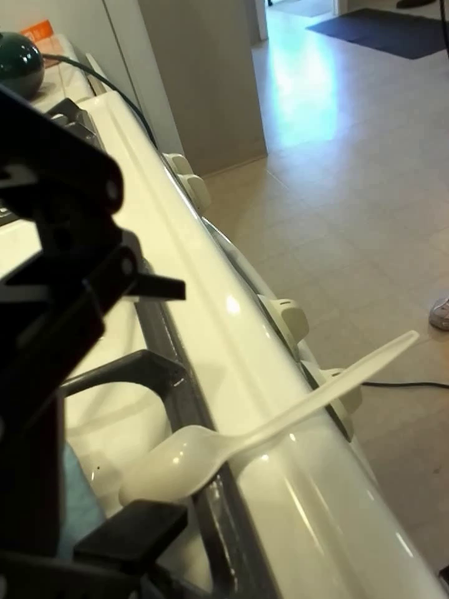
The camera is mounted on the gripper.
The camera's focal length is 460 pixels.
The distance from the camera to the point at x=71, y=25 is one hundred thirty-six centimetres.
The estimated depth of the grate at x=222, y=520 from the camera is seventeen centimetres.
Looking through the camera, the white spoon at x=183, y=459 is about nineteen centimetres away.
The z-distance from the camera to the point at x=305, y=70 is four hundred five centimetres.
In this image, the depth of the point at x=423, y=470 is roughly one hundred fifteen centimetres.
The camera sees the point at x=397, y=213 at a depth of two hundred twelve centimetres.
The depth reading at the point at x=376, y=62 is three hundred eighty-two centimetres.
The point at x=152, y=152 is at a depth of forty-eight centimetres.
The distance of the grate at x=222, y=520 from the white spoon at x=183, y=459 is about three centimetres.
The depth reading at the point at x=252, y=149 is two hundred eighty-five centimetres.
